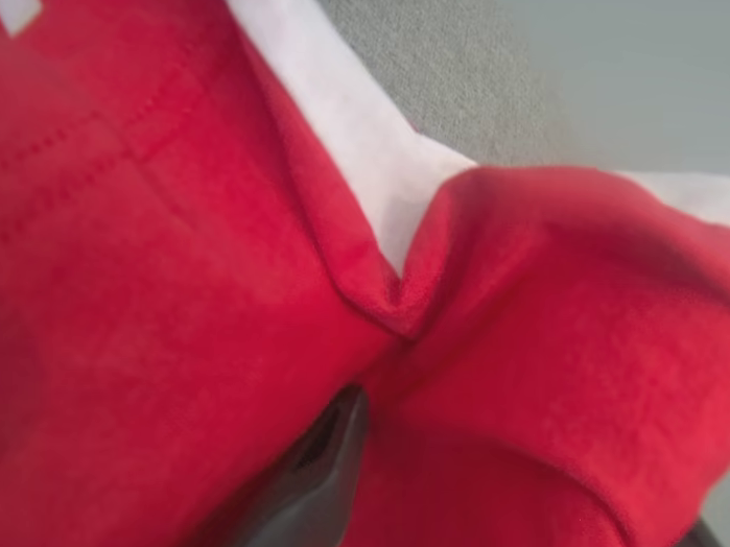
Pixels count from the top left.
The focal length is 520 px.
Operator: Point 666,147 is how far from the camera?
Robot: Roughly 0.518 metres from the viewpoint.
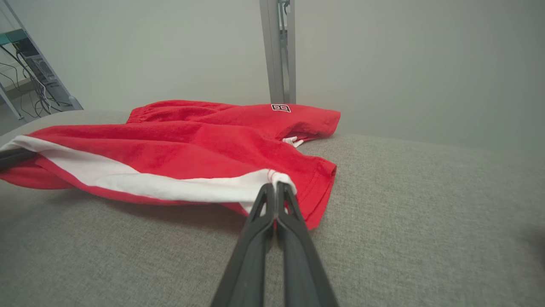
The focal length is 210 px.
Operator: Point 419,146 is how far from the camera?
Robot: Roughly 0.233 metres from the viewpoint.
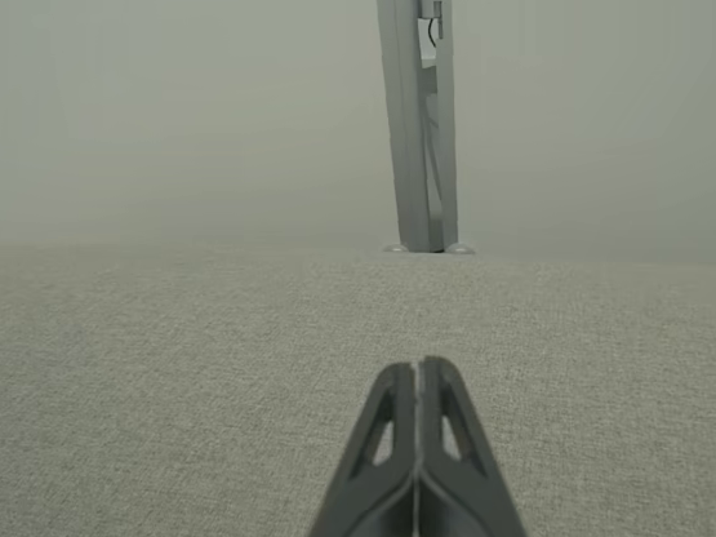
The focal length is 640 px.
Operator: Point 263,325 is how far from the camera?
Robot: Roughly 0.366 metres from the viewpoint.
